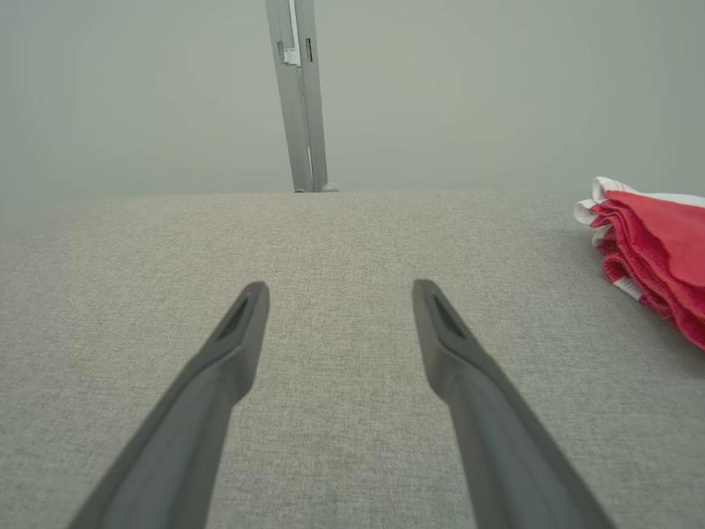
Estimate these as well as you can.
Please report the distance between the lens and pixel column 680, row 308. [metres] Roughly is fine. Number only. 0.21
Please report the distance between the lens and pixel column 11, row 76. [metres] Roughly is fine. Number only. 0.65
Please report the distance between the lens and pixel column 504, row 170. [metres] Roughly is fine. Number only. 0.71
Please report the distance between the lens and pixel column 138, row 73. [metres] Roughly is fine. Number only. 0.64
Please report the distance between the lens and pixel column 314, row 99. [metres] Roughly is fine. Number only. 0.66
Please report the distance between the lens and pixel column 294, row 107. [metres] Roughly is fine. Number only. 0.66
